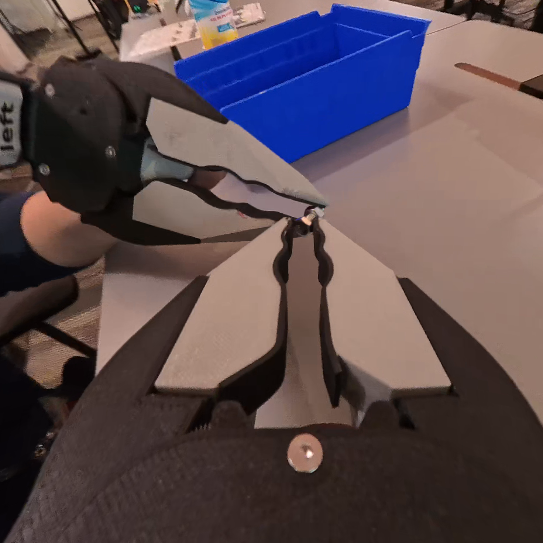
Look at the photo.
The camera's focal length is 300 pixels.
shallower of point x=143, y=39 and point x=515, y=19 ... Point x=143, y=39.
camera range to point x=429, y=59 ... 471 mm.
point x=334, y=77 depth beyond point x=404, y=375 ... 247 mm.
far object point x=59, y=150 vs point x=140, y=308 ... Point x=140, y=308.
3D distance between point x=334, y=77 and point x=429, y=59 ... 308 mm.
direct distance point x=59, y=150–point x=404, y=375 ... 193 mm.
